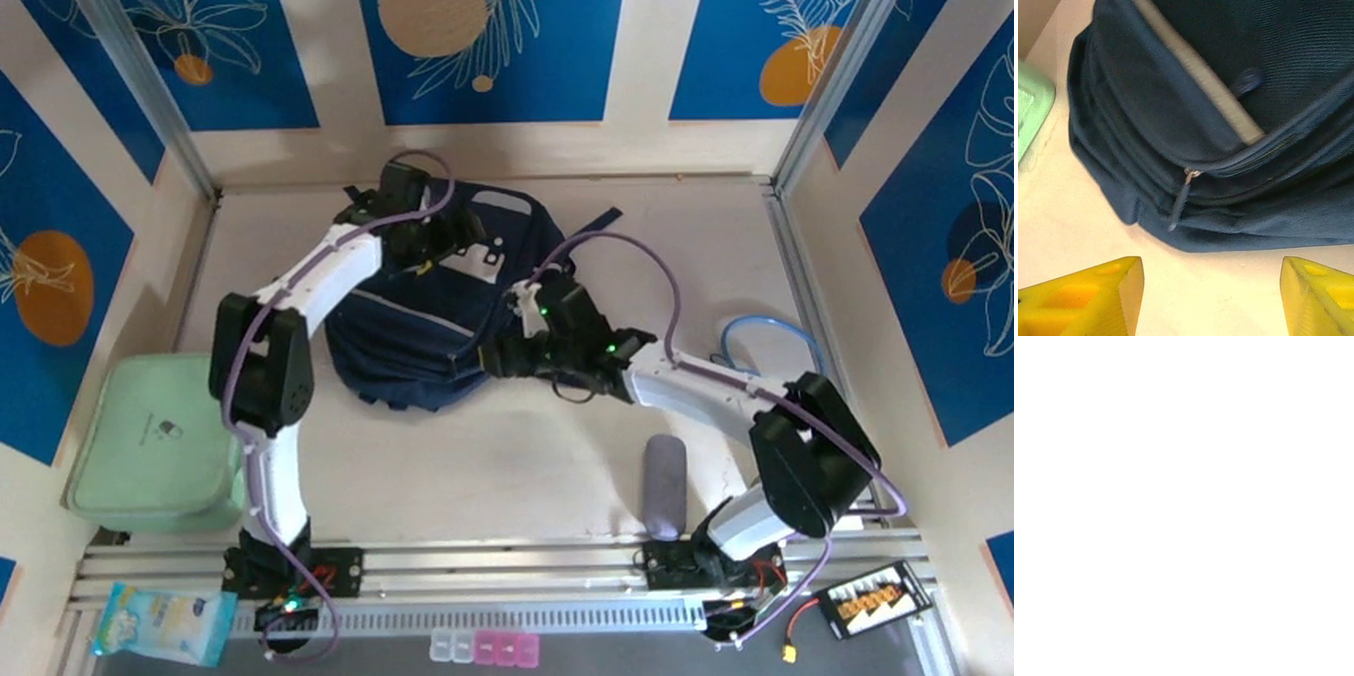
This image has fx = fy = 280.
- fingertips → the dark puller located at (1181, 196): 3 inches
